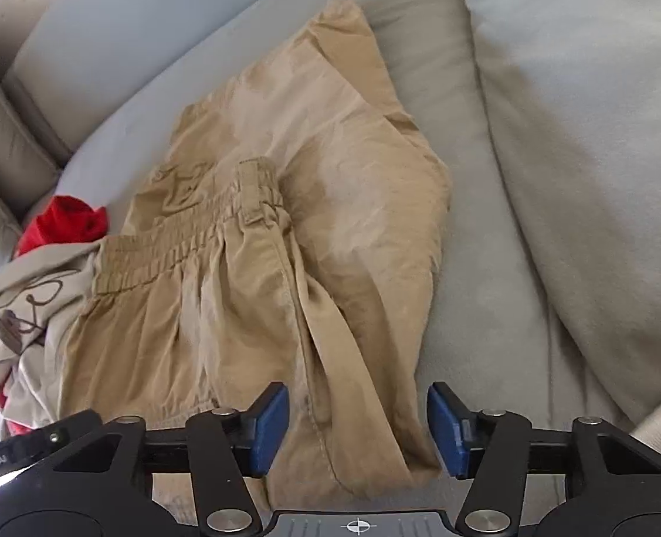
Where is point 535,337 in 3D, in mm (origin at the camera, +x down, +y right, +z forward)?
(30, 92, 181)

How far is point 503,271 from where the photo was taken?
0.662 feet

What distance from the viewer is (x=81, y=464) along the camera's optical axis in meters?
0.07

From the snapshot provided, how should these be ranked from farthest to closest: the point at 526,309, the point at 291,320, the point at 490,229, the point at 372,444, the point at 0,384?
the point at 0,384, the point at 490,229, the point at 526,309, the point at 291,320, the point at 372,444

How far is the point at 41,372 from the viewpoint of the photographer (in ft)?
1.24

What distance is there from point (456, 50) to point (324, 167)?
0.16 m

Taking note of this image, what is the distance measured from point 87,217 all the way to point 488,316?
1.635ft

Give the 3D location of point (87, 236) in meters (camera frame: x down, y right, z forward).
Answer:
(-0.043, -0.302, 0.484)

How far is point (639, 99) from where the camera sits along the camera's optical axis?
146 mm

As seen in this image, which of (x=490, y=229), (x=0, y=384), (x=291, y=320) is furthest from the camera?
(x=0, y=384)

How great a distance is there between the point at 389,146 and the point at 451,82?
0.372 feet

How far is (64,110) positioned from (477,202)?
0.90 metres

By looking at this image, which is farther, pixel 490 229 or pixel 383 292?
pixel 490 229

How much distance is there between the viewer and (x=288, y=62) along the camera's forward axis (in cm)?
32.9

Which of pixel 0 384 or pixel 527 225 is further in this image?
pixel 0 384

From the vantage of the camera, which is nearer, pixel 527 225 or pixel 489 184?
pixel 527 225

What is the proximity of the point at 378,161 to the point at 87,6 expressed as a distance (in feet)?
2.39

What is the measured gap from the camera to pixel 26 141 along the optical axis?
0.78 metres

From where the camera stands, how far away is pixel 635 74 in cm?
14.7

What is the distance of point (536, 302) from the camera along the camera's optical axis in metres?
0.19

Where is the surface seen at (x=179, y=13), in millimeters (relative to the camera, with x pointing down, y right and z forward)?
(-401, -242, 576)

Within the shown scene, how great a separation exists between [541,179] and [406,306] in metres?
0.11

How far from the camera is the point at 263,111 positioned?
1.094 feet
